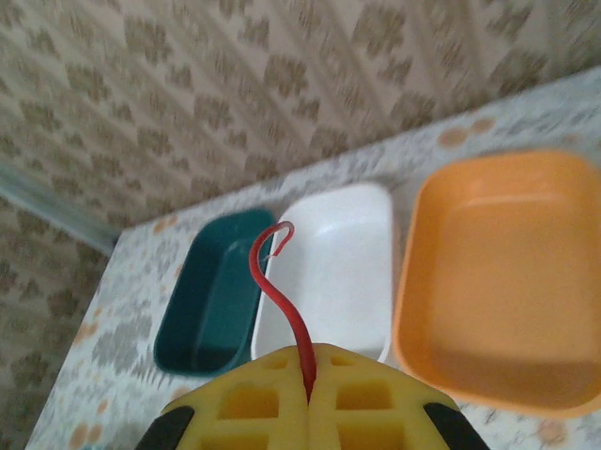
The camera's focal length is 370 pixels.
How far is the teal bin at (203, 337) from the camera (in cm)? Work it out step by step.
Real span ≈ 23.8 cm
Opposite edges: (197, 375), (227, 216)
Span in the image = √((227 − 197)² + (375 − 216)²) = 162 px
Distance from the camera = focal length × real span / span in the image = 370 × 23.8 / 162 = 54.4 cm
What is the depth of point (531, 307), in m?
0.342
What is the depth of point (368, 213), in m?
0.489
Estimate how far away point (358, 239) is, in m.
0.494
